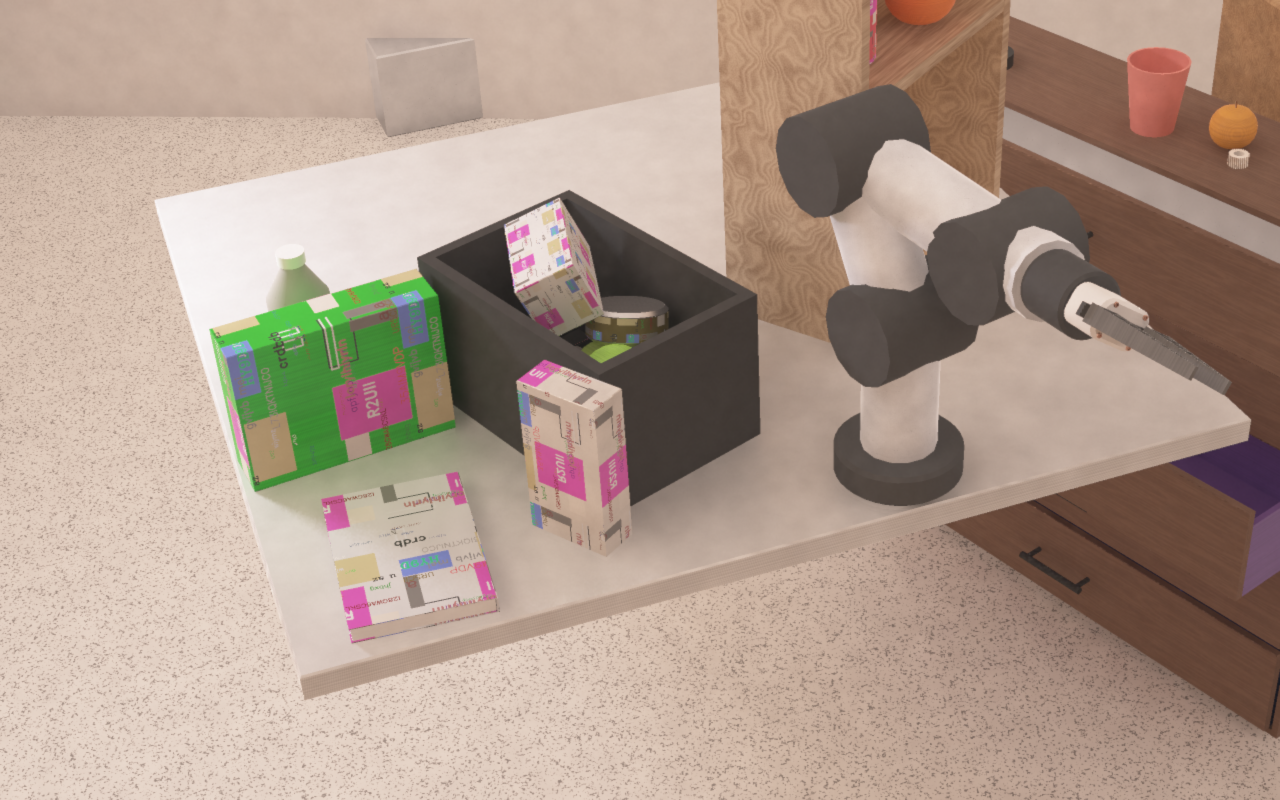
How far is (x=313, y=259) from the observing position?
7.675ft

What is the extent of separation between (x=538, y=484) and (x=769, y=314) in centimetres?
42.8

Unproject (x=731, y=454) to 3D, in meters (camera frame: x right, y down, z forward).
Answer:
(0.093, 0.056, 1.972)

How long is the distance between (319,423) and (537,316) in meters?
0.25

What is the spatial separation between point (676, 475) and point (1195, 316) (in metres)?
0.84

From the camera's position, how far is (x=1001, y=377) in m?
2.06

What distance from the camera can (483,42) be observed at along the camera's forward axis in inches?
171.32

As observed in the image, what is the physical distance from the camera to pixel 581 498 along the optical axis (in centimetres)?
182.6

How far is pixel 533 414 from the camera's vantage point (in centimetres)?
180.6

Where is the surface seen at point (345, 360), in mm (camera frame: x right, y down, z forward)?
(-294, -39, 1932)

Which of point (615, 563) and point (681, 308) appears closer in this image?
point (615, 563)

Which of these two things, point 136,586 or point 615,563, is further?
point 136,586

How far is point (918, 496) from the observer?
73.93 inches

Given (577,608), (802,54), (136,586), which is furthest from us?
(136,586)

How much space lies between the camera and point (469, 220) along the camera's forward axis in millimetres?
2396

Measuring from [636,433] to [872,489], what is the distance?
0.24 meters

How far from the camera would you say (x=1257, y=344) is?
2.37 meters
